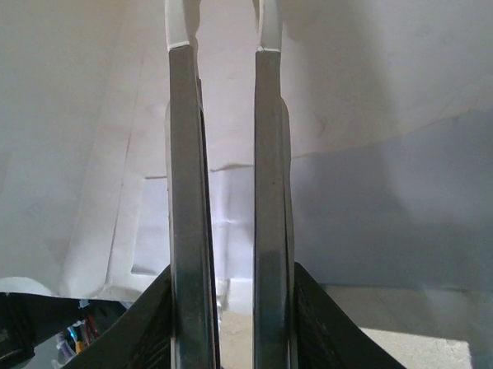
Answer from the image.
What would it take, sideways and vertically, for the arm to point at the creased white paper bag at [394, 81]? Use centimetres. -> 8.3 cm to the right, then 3.6 cm up
How much does the wrist need to advance for the fingertips to be even with the creased white paper bag at [394, 81]? Use centimetres. -> around 10.2 cm
